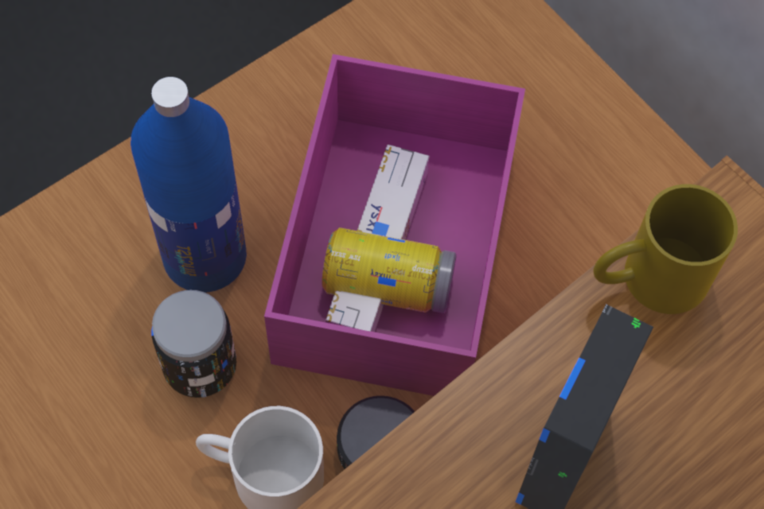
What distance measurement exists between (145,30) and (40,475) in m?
1.245

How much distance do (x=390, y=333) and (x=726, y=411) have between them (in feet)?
1.383

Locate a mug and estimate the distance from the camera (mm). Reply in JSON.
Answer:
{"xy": [684, 235], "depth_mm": 1127}

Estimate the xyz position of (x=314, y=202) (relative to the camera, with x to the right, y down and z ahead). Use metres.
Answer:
(-0.071, -0.055, 1.450)

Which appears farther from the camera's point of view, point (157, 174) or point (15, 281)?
point (15, 281)

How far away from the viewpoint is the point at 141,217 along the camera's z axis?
1461 millimetres

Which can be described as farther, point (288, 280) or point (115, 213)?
point (115, 213)

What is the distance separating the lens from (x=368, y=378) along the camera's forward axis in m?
1.371

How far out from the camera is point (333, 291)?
4.543 feet

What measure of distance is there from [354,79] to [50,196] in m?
0.348

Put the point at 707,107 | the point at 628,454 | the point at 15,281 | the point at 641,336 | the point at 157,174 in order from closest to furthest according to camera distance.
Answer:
the point at 641,336, the point at 628,454, the point at 157,174, the point at 15,281, the point at 707,107

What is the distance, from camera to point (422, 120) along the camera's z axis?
1482mm

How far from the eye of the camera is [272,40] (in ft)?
7.918

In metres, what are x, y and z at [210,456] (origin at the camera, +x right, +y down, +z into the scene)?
(-0.164, 0.194, 1.320)

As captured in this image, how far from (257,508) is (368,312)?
222 mm

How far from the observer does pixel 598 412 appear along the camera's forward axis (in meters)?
0.891

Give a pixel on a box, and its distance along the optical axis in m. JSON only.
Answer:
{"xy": [583, 409], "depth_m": 0.892}

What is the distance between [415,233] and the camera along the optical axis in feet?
4.776

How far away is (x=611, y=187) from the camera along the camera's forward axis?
4.884 ft
